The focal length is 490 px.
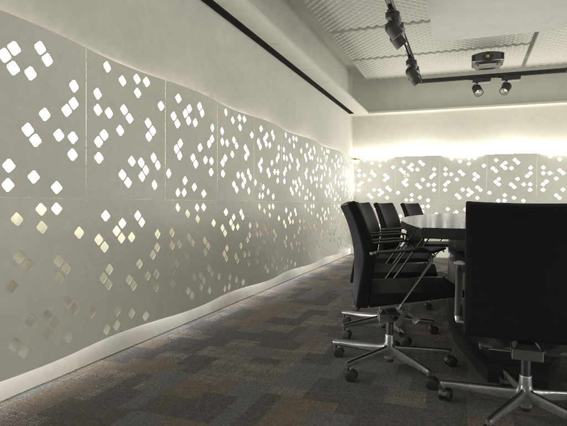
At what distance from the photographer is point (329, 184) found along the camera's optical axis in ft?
19.3

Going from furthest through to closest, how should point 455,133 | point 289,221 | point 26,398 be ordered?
point 455,133
point 289,221
point 26,398

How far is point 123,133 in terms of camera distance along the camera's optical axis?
2.36 meters

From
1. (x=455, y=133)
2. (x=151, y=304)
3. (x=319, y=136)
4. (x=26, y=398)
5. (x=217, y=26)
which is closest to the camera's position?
(x=26, y=398)

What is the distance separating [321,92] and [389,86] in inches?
73.0

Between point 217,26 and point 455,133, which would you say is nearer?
point 217,26

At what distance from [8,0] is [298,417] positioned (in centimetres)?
185

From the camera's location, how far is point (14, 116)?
70.7 inches

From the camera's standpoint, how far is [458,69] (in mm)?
6399

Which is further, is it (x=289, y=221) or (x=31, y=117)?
(x=289, y=221)

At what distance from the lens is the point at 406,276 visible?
262 cm

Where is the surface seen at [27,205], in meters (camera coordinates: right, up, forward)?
(-0.98, 0.03, 1.88)

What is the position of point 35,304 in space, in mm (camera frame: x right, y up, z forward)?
(-954, -352, 1886)

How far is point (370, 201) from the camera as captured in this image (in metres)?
7.05

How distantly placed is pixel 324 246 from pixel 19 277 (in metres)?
4.20

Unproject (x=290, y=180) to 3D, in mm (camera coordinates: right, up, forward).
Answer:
(64, 301, 4568)

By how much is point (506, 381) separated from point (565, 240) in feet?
2.49

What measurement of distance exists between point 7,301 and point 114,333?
2.17 feet

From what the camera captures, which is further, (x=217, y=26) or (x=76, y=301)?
(x=217, y=26)

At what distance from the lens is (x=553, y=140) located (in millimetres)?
6365

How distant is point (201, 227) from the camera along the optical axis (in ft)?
10.1

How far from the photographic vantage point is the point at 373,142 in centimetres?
718

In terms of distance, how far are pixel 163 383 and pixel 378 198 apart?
17.7 feet
